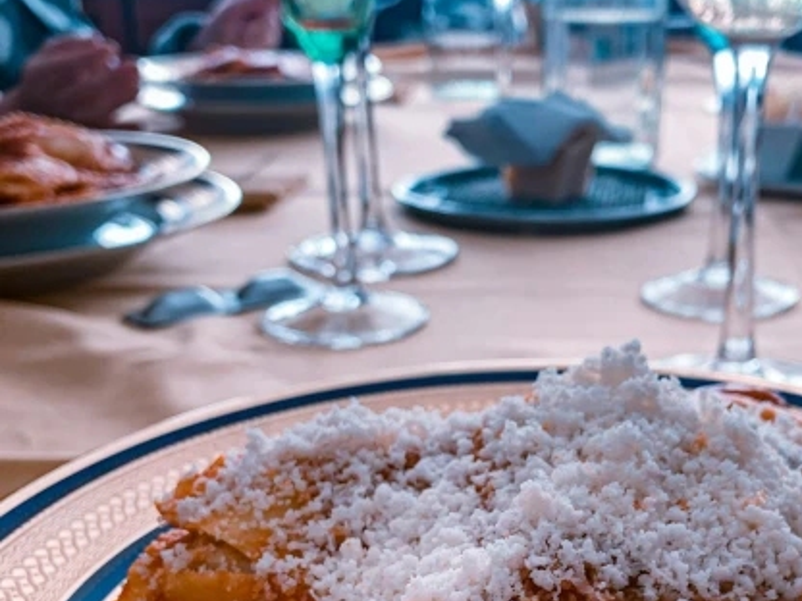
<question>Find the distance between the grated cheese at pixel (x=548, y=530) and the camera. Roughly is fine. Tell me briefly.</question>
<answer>Estimated at 15 inches.</answer>
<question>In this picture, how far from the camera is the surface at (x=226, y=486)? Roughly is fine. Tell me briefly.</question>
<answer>Depth: 17 inches.</answer>
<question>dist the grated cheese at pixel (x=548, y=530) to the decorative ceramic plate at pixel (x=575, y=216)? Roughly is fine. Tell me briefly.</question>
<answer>~15 inches</answer>
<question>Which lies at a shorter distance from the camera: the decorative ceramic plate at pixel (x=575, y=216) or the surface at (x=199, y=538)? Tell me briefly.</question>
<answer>The surface at (x=199, y=538) is nearer.</answer>
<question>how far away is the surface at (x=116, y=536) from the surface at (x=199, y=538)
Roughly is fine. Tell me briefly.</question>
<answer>Roughly 2 inches.</answer>
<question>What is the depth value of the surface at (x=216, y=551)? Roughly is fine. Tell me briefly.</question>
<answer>Close to 17 inches.</answer>
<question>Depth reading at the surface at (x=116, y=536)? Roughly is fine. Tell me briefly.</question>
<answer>18 inches.</answer>
